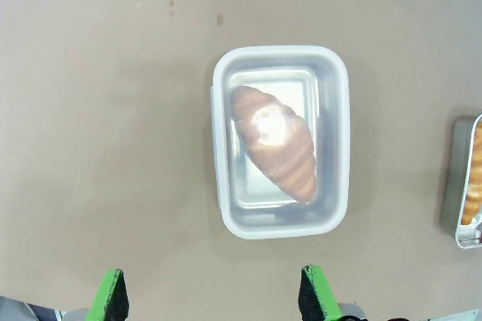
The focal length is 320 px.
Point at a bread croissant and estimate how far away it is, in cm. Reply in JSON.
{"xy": [275, 134], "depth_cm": 31.0}
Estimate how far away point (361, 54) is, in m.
0.324
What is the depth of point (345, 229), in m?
0.384
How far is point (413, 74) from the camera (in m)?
0.325
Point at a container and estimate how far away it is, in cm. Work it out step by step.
Position in the image: (306, 76)
Opposite edges: (279, 46), (283, 237)
Span in pixels = sqrt((283 - 279)**2 + (237 - 46)**2) = 191 px
True span ~ 20.2 cm
Depth = focal length * true span / span in pixels = 320 * 20.2 / 191 = 33.8 cm
